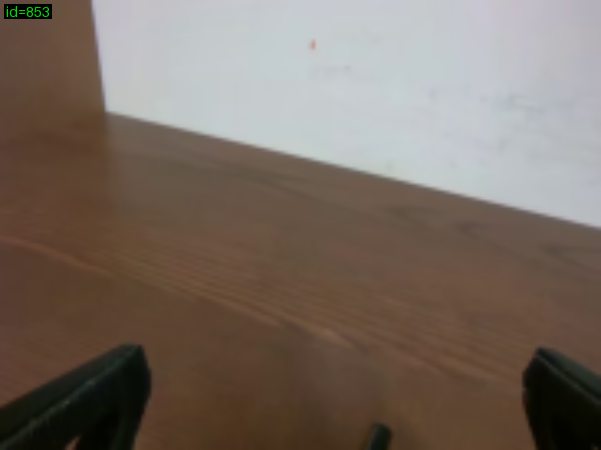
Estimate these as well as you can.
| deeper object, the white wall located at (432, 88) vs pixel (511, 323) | white wall located at (432, 88) |
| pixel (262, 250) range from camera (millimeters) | 430 |
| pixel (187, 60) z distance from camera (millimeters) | 650 |
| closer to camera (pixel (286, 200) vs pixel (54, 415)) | pixel (54, 415) |
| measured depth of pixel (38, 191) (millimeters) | 489 |
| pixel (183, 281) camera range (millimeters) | 377 |
